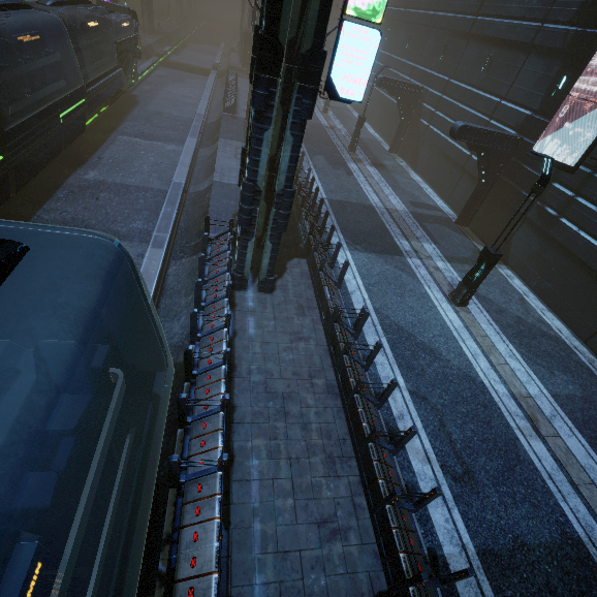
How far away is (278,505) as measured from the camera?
645 cm

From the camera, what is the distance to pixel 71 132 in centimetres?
1640

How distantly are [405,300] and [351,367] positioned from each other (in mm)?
5469

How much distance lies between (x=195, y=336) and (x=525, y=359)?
1108 centimetres

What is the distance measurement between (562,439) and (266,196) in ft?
38.1

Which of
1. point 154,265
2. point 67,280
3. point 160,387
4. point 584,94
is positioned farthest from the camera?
point 584,94

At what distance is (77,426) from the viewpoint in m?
3.37

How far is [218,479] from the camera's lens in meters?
5.88

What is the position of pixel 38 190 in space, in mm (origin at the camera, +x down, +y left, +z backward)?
(-4823, 11645, -14662)

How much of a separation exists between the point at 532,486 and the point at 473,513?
201cm

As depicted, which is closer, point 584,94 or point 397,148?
point 584,94

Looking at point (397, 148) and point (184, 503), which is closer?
point (184, 503)

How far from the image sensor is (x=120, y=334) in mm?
4888

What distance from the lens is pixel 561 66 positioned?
15.3 metres

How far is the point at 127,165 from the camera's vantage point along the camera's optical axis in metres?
18.4

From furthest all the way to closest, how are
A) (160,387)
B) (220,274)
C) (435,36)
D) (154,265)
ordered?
(435,36), (154,265), (220,274), (160,387)

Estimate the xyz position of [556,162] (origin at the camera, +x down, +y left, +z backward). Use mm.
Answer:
(-5555, -10548, -13949)

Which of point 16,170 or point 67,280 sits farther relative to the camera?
point 16,170

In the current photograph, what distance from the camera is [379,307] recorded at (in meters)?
12.0

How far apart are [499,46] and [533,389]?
19129mm

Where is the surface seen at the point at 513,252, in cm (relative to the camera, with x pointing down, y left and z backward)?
(-227, -1068, -1674)

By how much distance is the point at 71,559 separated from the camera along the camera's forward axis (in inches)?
104

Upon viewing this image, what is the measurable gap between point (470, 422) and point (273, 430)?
5.49m
